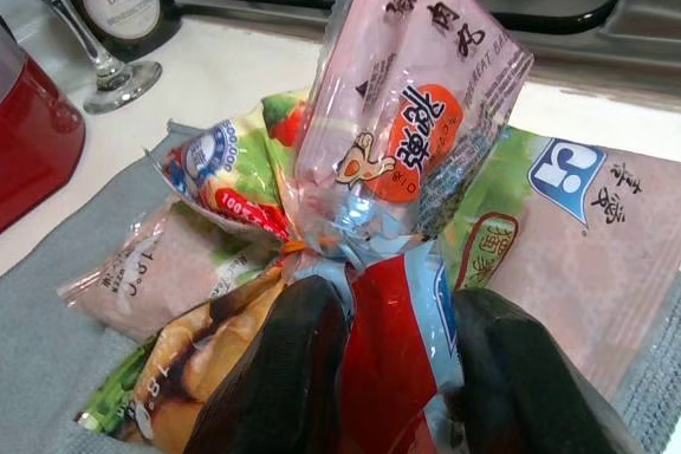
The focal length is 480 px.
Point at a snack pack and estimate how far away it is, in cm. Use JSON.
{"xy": [420, 78], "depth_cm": 10.9}
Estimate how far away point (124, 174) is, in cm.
28.3
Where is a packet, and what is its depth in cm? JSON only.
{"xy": [179, 261], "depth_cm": 14.6}
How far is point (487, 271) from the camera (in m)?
0.12
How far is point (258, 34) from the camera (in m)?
0.35
